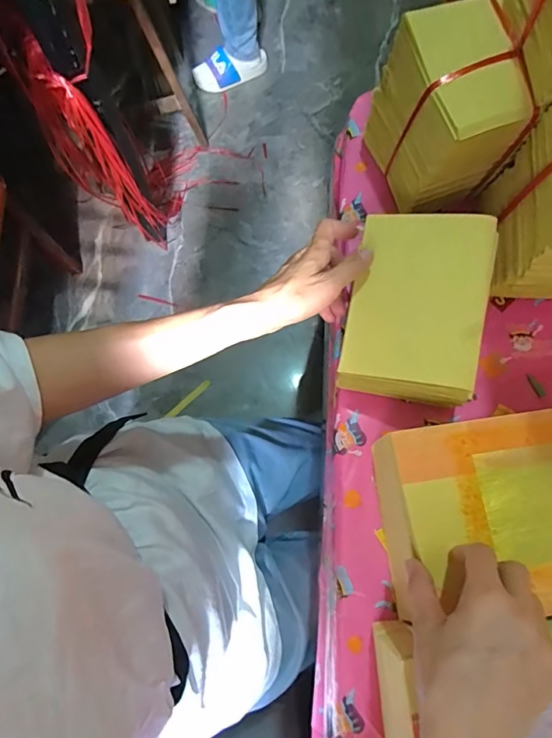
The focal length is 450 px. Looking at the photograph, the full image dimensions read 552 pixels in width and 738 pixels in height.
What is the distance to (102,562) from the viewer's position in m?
0.291

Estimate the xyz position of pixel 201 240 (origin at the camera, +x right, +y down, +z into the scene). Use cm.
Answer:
(-22.0, -37.7, 133.6)

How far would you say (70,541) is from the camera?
0.266m

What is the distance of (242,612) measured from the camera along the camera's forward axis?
52.6 cm

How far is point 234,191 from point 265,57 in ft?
1.476

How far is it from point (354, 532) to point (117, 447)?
0.274 meters

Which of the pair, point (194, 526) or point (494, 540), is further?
point (194, 526)

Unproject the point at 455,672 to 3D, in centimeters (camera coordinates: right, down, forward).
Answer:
(10.5, 17.7, 25.3)

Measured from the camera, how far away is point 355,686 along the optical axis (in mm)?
385

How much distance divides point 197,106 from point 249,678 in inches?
57.80

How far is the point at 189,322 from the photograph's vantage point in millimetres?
377

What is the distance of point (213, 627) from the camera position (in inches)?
17.67

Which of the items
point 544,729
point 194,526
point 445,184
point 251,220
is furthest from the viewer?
point 251,220

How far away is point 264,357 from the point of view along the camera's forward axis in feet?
4.080

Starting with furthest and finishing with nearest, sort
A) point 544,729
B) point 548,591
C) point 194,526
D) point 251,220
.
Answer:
point 251,220 > point 194,526 > point 548,591 > point 544,729

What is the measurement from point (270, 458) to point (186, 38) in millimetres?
1450

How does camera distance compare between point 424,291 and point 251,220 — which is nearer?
point 424,291

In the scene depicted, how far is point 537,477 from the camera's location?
0.371 meters

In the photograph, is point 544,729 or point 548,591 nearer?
point 544,729

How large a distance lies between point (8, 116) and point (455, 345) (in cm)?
133.0

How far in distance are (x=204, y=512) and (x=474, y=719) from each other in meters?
0.367

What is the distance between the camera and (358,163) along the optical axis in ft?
1.709

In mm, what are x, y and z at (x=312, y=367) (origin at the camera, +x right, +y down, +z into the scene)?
(100, -4, 1209)
